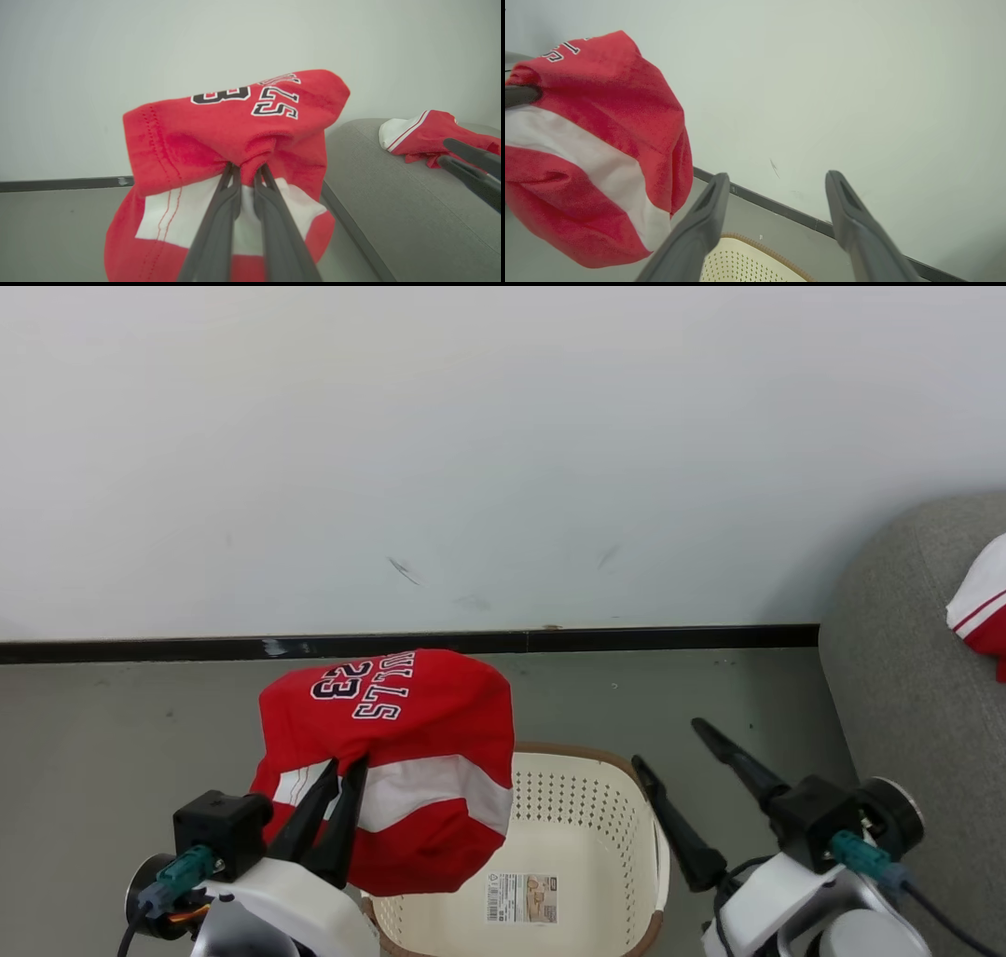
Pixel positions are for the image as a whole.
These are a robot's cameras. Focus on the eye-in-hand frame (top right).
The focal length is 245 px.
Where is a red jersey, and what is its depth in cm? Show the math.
Position in the image: (593, 143)
Edge pixels: (514, 214), (670, 88)
Apparent span = √((670 - 514)² + (214 - 88)²) = 201 px
Physical span ≈ 13.9 cm
Depth = focal length · physical span / apparent span = 245 · 13.9 / 201 = 16.9 cm
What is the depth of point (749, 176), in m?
0.774
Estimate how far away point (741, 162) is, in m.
0.761
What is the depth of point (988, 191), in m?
0.436
